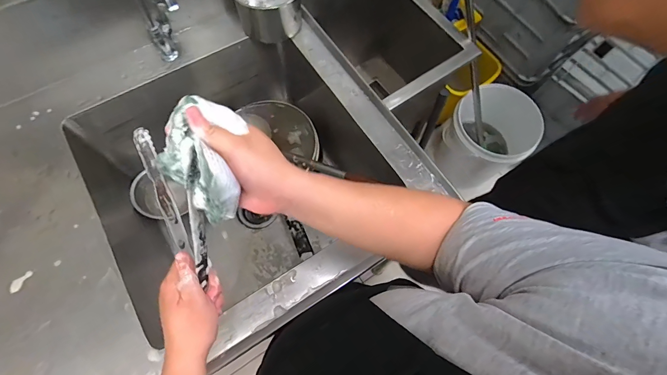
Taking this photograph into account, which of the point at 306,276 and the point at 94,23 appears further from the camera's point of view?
the point at 94,23

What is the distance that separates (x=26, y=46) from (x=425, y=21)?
104.5 centimetres

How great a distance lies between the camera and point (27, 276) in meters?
0.57

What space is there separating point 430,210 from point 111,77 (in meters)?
0.72

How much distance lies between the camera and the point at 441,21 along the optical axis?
108.1 cm

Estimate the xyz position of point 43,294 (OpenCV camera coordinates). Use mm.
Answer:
(-475, 175, 560)

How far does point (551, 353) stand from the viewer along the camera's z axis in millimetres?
195

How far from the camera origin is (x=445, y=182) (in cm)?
63.9

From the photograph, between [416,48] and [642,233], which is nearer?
[642,233]

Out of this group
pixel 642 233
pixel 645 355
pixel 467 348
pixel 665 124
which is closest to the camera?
pixel 645 355

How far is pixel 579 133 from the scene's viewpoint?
0.67m

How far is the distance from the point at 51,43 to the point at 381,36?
3.437 ft

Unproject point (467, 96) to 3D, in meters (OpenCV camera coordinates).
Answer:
(0.490, -0.331, 1.248)

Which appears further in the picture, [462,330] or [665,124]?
[665,124]

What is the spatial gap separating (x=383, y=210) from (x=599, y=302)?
0.20 metres

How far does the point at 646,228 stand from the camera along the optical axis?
1.714 feet

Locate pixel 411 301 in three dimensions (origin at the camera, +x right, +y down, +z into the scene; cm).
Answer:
(6.9, 10.1, 30.4)

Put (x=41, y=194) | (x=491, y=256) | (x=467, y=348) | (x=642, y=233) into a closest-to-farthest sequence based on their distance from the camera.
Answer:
(x=467, y=348)
(x=491, y=256)
(x=642, y=233)
(x=41, y=194)

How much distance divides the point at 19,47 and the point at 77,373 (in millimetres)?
587

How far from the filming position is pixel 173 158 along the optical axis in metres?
0.30

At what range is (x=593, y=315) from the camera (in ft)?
0.64

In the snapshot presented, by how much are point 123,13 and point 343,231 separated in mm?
664

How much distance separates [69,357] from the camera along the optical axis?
1.718 feet
